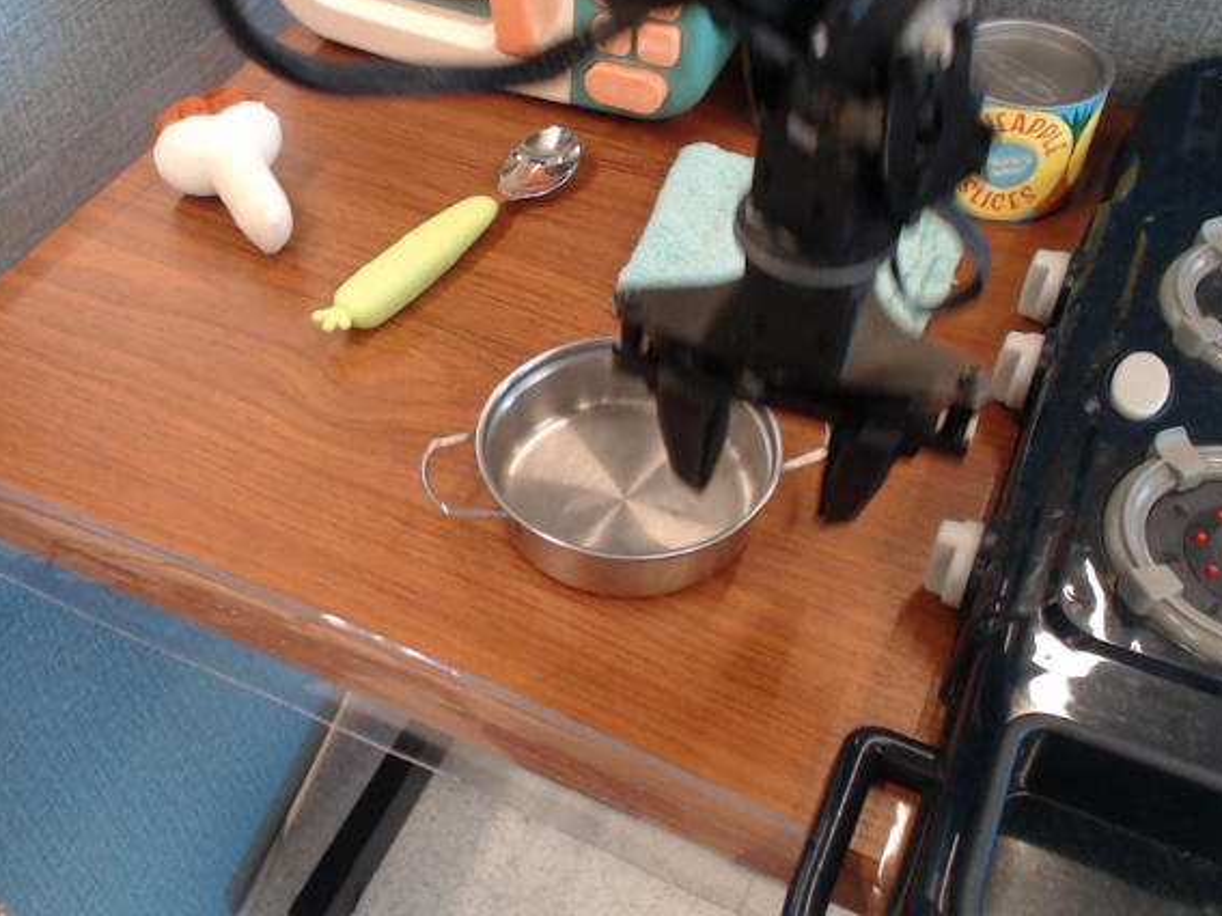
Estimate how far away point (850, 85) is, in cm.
25.6
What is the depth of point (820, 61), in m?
0.244
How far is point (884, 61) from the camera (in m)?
0.256
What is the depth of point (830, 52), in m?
0.244
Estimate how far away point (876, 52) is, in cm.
25.3
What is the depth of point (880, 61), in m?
0.255
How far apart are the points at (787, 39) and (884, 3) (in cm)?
2.3
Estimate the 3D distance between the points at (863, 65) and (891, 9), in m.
0.012
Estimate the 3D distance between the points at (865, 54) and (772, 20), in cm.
2.4
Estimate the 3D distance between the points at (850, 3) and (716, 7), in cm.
2.9
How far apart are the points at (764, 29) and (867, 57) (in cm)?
2.8
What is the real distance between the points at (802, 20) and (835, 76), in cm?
1.6
